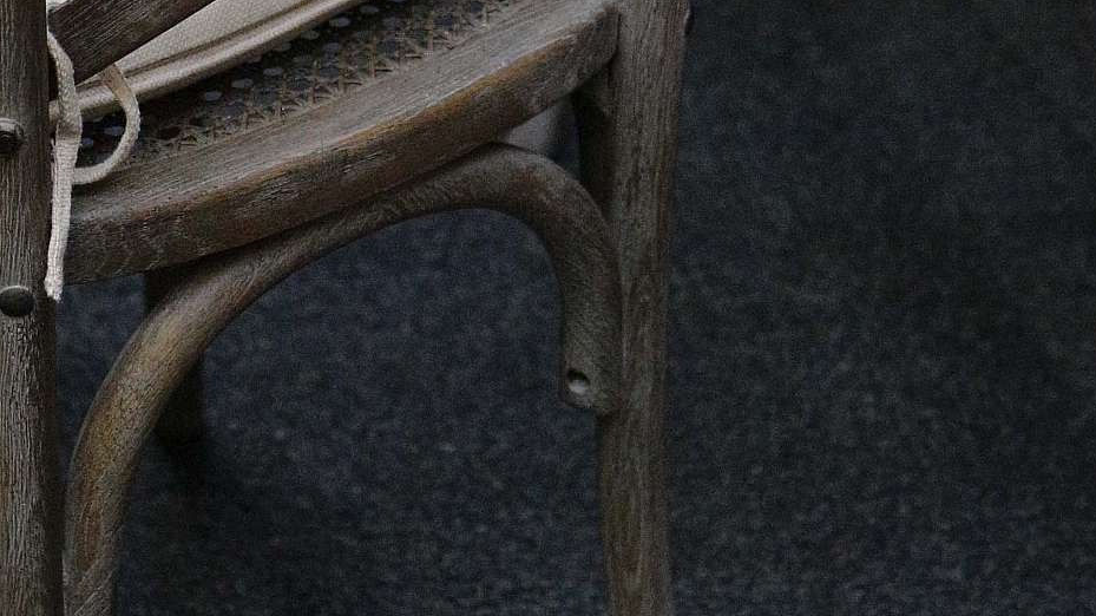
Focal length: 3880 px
Prompt: Can you tell me whether the spot at (1093, 238) or the fabric tie string located at (69, 152) is closer to the camera?
Response: The fabric tie string located at (69, 152).

Prompt: Tell me the distance from the viewpoint to the wooden chair located at (347, 76).
Response: Approx. 1.43 meters.

Prompt: Estimate depth: the spot at (360, 76).
Response: Approx. 1.43 meters.

Prompt: How much distance lies between the wooden chair located at (347, 76) and the fabric tie string located at (69, 152), point to point?
Response: Approx. 0.14 meters.

Prompt: Can you tell how far the spot at (60, 246) is from the camera?
Response: Approx. 1.33 meters.

Prompt: What's the camera depth reading for the spot at (4, 165)?
Response: Approx. 1.31 meters.

Prompt: Estimate how far the spot at (360, 76) lies from the spot at (4, 165) in the physical scene.
Response: Approx. 0.17 meters.

